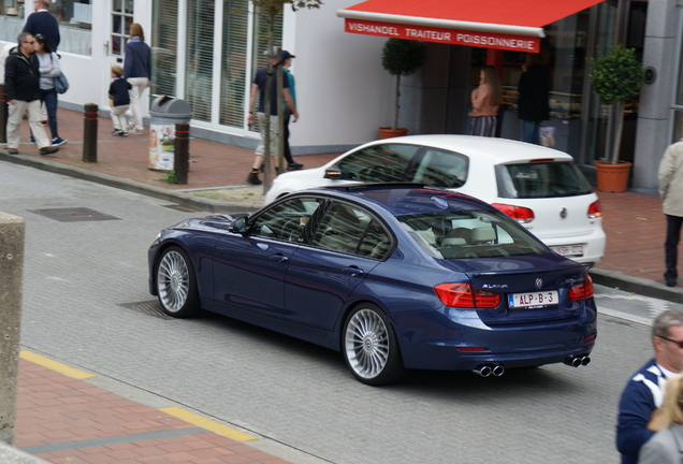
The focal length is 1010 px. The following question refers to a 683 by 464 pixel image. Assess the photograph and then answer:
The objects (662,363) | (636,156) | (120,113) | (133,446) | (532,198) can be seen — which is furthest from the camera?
(120,113)

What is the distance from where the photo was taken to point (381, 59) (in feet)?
67.5

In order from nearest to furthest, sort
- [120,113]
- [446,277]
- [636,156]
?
[446,277] < [636,156] < [120,113]

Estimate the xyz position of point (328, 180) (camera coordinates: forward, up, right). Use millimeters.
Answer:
(11609, 589, -155)

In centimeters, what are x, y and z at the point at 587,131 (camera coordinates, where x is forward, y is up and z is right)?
(1847, 184, 453)

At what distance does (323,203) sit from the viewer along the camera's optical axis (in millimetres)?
7863

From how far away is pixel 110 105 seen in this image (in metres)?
22.4

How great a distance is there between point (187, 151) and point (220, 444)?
34.7 feet

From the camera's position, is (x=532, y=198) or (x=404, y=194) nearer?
(x=404, y=194)

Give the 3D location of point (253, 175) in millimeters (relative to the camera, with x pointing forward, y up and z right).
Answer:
(16156, 906, -1407)

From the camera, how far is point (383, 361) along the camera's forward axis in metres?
7.07

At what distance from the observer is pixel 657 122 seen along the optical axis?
53.8 feet

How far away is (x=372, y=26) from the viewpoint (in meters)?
18.3

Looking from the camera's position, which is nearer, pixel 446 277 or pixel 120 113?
pixel 446 277

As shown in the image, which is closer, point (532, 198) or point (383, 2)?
point (532, 198)

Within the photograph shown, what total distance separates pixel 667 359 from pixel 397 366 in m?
3.40

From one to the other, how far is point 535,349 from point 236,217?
3302 millimetres

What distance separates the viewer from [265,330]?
8.72 m

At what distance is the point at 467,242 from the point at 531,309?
73 cm

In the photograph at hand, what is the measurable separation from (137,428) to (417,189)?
3.24 meters

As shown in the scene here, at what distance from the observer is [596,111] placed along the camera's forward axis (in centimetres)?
1828

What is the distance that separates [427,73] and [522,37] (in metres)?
5.29

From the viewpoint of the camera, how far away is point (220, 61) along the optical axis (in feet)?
69.1
